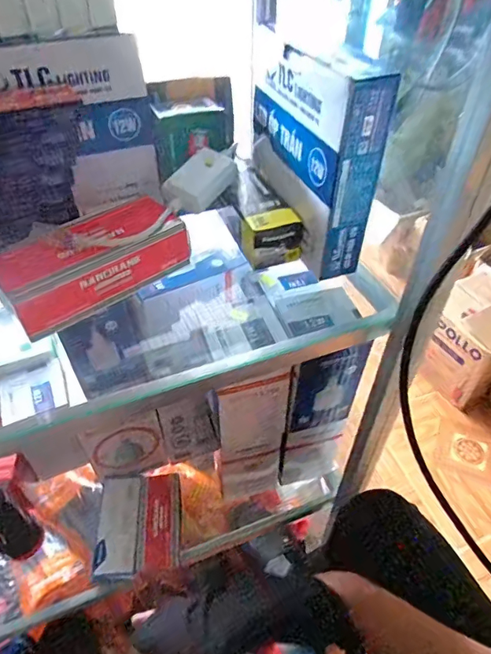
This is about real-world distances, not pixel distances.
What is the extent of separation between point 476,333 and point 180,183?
101.0 centimetres

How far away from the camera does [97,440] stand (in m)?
0.631

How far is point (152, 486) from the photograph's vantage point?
0.642 metres

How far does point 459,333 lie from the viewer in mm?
1218

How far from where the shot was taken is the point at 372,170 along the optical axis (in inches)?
15.07

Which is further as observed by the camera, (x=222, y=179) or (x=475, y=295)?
(x=475, y=295)

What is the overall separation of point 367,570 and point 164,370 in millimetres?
350

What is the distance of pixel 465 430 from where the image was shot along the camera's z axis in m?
1.306

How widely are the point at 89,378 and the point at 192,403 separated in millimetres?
148

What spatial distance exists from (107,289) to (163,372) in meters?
0.201

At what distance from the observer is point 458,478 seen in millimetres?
1169

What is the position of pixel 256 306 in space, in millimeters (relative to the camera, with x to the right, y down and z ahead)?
(12, -23, 506)

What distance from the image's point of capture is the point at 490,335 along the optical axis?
1196 mm

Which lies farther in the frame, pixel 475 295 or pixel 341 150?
pixel 475 295

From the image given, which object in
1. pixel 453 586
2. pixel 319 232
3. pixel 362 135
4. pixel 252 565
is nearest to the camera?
pixel 362 135

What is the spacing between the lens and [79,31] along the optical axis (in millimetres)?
414

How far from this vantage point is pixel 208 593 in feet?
1.914

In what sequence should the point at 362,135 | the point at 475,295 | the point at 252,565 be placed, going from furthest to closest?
the point at 475,295
the point at 252,565
the point at 362,135

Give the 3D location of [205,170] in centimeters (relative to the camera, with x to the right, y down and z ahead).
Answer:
(-4.0, -15.8, 45.9)

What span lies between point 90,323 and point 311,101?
0.347 metres

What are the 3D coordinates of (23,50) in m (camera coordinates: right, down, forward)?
(-0.195, -0.244, 0.401)

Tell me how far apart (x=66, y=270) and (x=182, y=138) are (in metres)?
0.201
